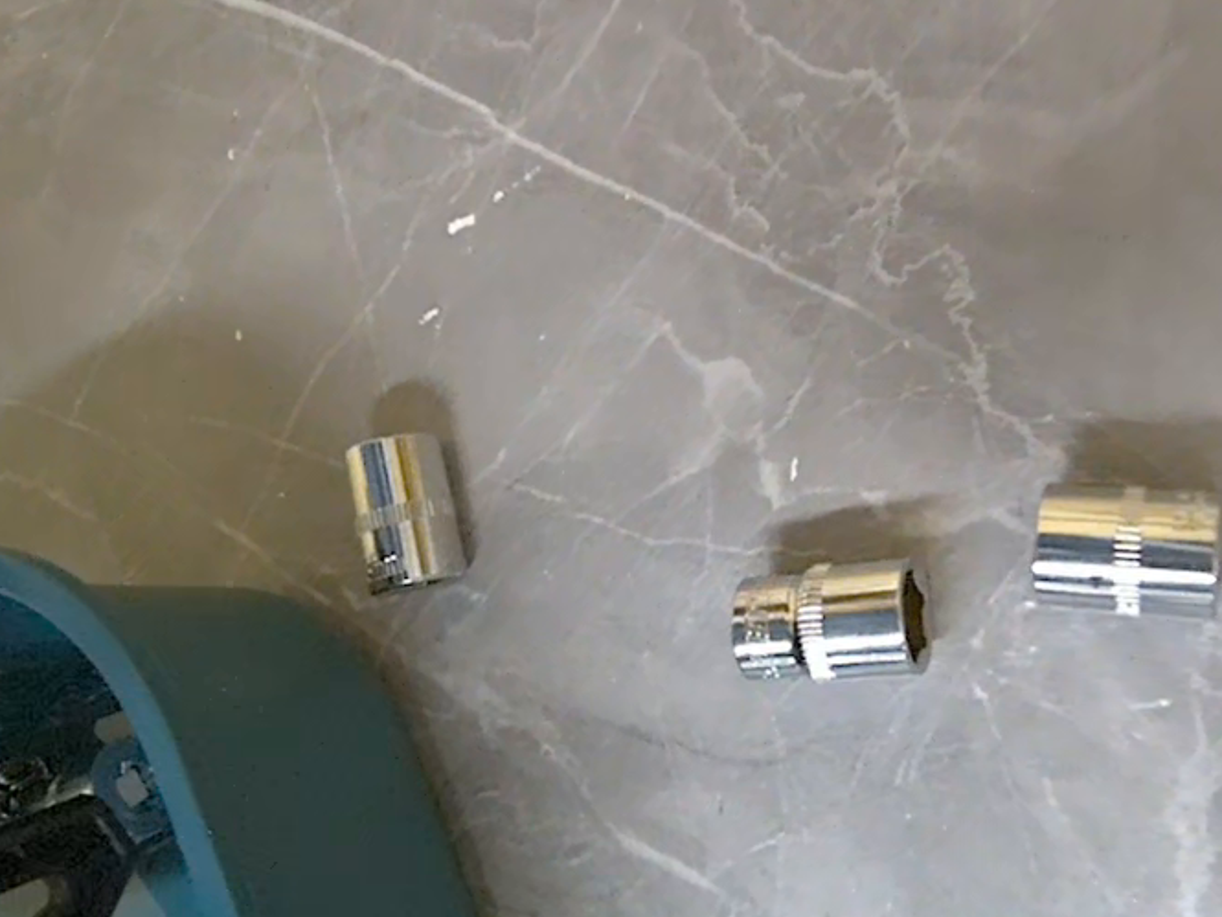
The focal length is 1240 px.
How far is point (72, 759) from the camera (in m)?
0.270
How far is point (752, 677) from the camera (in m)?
0.201
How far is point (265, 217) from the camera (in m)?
0.255
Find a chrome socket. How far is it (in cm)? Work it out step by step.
Pixel: (827, 625)
Endpoints: (731, 627), (924, 617)
Apparent span = sqrt((924 - 731)^2 + (627 - 617)^2) = 193 px
Real span: about 3.1 cm
Distance from the camera = focal length * real span / apparent span = 1240 * 3.1 / 193 = 19.9 cm
